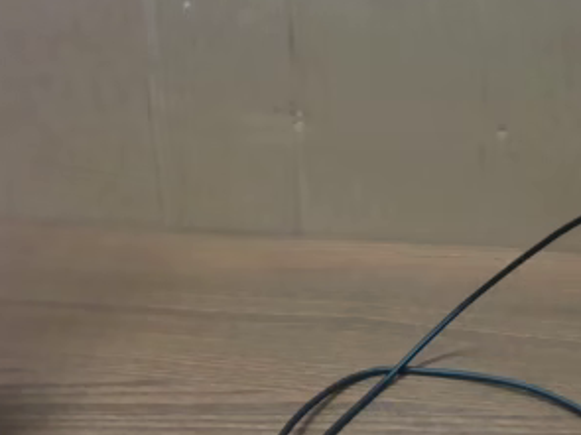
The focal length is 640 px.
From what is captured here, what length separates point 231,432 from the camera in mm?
385

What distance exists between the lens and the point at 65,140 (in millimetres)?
699

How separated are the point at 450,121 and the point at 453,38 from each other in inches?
2.84

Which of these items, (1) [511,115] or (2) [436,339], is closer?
(2) [436,339]

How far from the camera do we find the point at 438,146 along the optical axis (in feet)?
1.932

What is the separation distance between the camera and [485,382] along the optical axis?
406 millimetres

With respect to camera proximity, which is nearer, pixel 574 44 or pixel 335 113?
pixel 574 44

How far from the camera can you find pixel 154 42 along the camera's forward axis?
637mm

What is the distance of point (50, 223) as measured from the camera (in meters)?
0.729

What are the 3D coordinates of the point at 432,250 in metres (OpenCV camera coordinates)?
(0.138, 0.032, 0.604)

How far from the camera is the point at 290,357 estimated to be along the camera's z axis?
455 mm

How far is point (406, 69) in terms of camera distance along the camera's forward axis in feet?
1.889

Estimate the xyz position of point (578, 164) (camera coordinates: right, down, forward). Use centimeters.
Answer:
(26.3, -5.0, 55.6)

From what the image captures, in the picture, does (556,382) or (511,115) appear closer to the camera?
(556,382)

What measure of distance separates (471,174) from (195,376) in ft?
1.029

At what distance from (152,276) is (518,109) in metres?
0.360

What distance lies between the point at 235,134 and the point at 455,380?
1.119 ft

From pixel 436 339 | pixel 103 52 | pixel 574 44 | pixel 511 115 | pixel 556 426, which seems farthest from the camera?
pixel 103 52

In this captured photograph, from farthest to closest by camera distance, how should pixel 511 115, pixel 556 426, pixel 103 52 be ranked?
pixel 103 52 → pixel 511 115 → pixel 556 426

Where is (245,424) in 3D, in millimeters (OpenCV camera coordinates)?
(-26, 126, 389)

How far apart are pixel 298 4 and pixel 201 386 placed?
0.345 meters

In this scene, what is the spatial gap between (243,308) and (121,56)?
28.5 centimetres

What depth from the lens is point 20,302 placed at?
564 mm
